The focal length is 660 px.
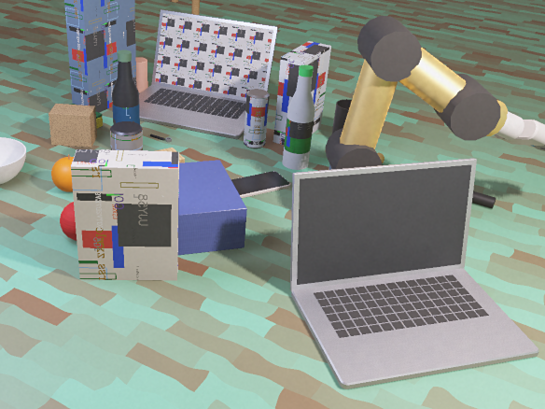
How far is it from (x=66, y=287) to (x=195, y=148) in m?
0.58

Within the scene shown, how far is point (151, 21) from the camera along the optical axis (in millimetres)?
2449

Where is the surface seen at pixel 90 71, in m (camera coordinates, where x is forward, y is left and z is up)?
(1.621, 0.449, 0.329)

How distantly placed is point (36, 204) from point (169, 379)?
1.799ft

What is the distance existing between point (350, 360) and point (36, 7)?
2.09 m

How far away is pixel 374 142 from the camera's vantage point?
1221 mm

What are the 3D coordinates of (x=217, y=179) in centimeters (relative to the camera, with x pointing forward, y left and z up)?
(126.1, 10.4, 4.7)

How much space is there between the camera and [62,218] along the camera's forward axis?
3.820ft

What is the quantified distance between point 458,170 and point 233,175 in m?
0.52

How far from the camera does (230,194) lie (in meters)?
1.22

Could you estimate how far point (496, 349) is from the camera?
1.02 m

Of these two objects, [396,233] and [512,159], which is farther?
[512,159]

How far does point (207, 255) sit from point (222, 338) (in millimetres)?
220

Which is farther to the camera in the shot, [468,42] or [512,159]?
[468,42]

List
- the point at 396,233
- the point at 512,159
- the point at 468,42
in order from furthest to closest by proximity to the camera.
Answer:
the point at 468,42, the point at 512,159, the point at 396,233

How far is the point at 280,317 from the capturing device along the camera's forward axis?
1.06 m

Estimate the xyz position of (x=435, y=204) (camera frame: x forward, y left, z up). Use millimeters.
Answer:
(1145, -277, 1)

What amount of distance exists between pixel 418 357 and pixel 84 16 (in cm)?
108.7

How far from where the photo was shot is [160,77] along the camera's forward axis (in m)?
1.86

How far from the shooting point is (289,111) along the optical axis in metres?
1.46

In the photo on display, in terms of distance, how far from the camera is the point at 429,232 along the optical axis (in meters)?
1.16

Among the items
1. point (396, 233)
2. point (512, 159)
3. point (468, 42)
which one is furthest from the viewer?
point (468, 42)
